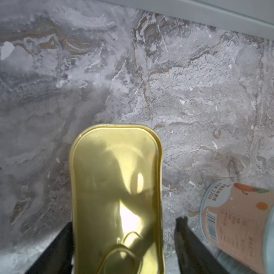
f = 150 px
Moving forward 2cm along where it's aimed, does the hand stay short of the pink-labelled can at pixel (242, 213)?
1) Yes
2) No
1)
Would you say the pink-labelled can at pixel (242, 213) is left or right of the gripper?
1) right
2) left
1)
